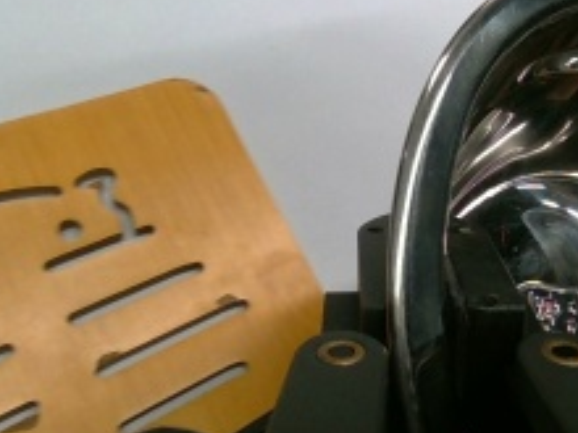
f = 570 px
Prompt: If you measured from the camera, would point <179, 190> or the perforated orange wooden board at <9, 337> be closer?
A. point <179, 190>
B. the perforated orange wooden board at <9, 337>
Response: B.

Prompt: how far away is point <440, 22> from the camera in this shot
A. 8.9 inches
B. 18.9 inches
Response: A.

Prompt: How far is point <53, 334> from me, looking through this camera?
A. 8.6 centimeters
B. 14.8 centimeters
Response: B.

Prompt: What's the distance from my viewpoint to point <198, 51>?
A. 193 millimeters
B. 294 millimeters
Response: A.

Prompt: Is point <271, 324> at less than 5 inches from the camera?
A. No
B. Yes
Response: A.

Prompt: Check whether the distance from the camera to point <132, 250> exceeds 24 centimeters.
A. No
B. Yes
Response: A.

